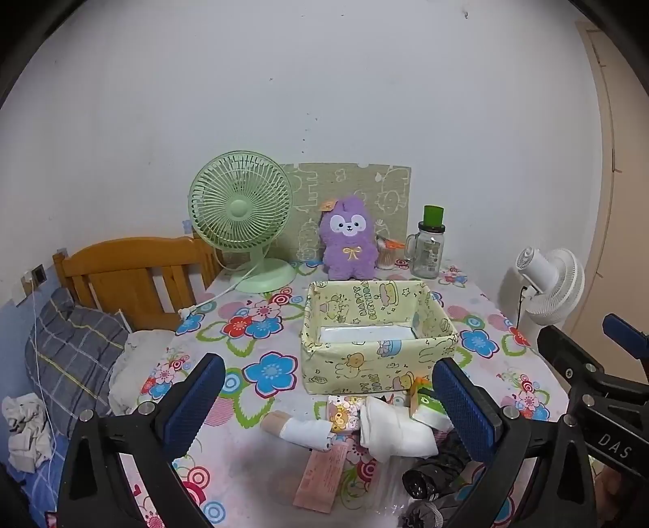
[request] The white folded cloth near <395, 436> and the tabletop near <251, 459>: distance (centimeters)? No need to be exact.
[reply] 17 centimetres
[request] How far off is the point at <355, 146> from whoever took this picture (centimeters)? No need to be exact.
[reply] 60 centimetres
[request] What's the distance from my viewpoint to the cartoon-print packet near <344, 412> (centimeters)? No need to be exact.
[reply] 27 centimetres
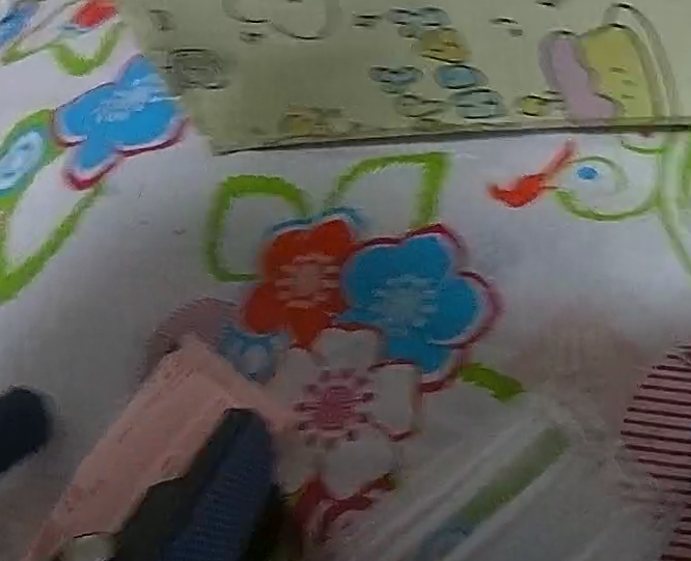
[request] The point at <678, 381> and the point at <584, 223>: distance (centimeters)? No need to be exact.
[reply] 5 centimetres
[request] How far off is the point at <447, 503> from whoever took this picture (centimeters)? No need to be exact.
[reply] 12 centimetres
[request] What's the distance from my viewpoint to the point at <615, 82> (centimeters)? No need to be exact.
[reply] 15 centimetres
